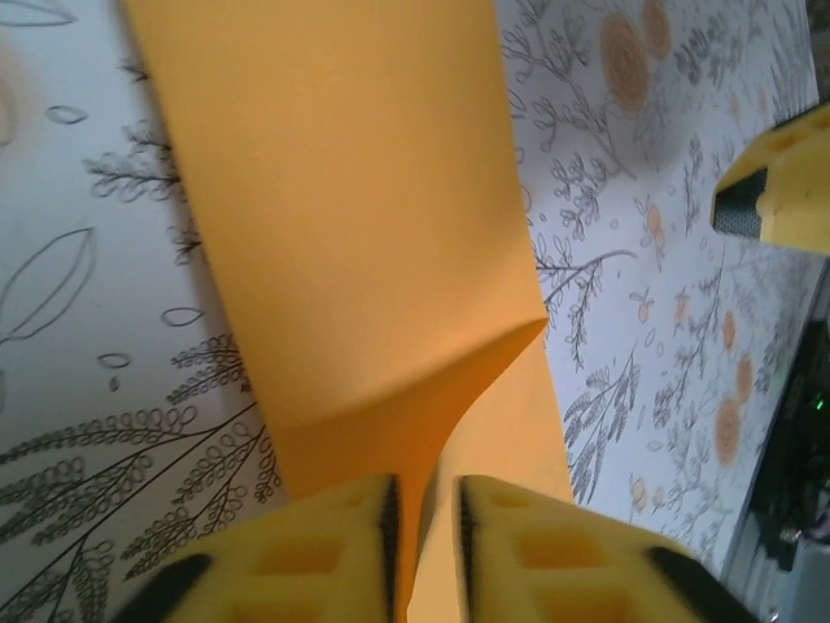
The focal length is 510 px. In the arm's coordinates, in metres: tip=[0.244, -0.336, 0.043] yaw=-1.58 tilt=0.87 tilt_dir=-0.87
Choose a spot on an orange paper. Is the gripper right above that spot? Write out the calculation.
Orange paper: pixel (339, 129)
Where the gripper would land: (353, 473)
Error right in the picture ≈ -0.006 m
Error up in the picture ≈ 0.076 m
Picture right, in the arm's axes = (cos(yaw), sin(yaw)) = (cos(-1.58), sin(-1.58)) = (-0.009, -1.000)
Picture up, in the arm's axes = (-sin(yaw), cos(yaw)) = (1.000, -0.009)
Move = error right · picture right + error up · picture up = -0.006 · (-0.009, -1.000) + 0.076 · (1.000, -0.009) = (0.076, 0.005) m
Goal = tip + move = (0.244, -0.336) + (0.076, 0.005) = (0.320, -0.331) m
Length of the move = √(0.076² + 0.005²) = 0.076 m
Lined up (within 0.02 m)? 0.076 ≥ 0.02, so no
